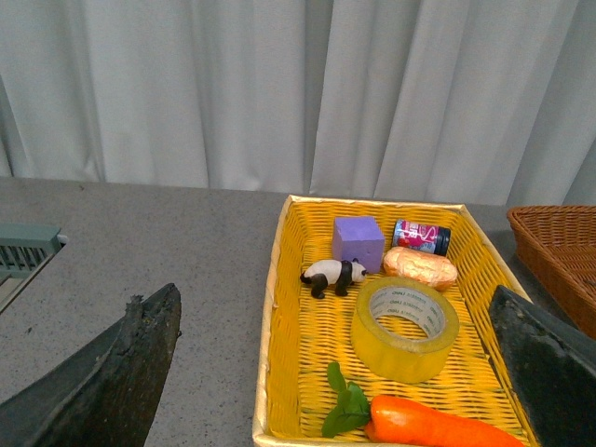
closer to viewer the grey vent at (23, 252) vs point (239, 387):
point (239, 387)
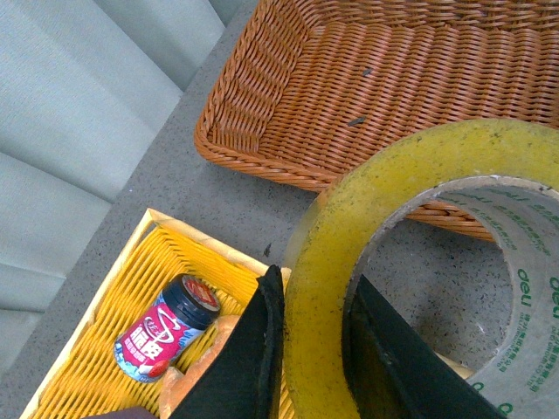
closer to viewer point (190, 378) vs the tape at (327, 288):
tape at (327, 288)
